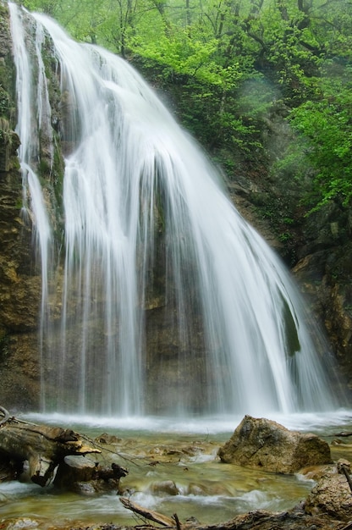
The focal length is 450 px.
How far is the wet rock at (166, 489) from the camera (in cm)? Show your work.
Edge pixels: (150, 488), (179, 491)
Real size ≈ 29.6 cm
Size in the image = √((179 - 150)² + (491 - 488)²) = 29 px
Depth = focal length · real size / size in the image = 450 · 29.6 / 29 = 459.3 cm
